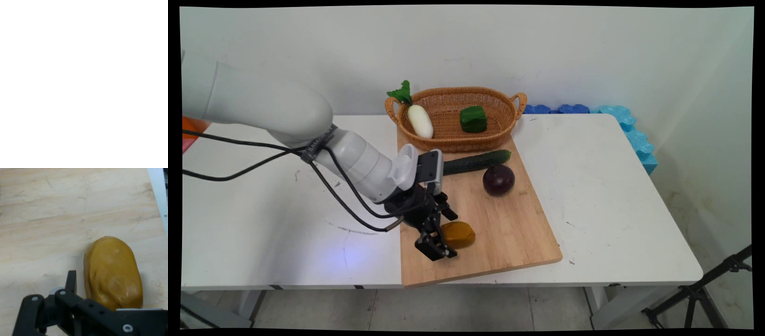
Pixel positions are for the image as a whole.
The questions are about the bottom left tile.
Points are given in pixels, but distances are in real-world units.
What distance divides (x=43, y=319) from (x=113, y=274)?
2.77 inches

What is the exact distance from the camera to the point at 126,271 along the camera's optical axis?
0.584ft

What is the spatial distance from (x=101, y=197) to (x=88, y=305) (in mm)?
161

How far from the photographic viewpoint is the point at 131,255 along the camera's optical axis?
0.186 meters

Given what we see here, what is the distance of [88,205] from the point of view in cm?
24.3

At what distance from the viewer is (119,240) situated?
0.619ft

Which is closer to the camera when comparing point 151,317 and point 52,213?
point 151,317

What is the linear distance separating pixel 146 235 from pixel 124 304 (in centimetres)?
9.7

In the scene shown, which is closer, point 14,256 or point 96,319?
point 96,319

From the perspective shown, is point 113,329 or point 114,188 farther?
point 114,188

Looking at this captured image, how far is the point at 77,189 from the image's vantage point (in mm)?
249

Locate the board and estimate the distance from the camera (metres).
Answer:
(45,220), 0.236 metres

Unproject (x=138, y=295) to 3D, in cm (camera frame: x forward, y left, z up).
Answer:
(17.4, -4.5, -3.6)

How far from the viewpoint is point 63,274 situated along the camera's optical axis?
0.220 meters

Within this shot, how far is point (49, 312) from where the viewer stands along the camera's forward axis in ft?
0.436

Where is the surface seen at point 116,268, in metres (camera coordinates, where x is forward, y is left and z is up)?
(0.178, -0.027, -0.014)

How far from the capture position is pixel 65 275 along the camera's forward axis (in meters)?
0.220

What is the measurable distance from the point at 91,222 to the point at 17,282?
0.102m

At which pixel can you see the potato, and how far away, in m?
(113, 269), 0.178 m
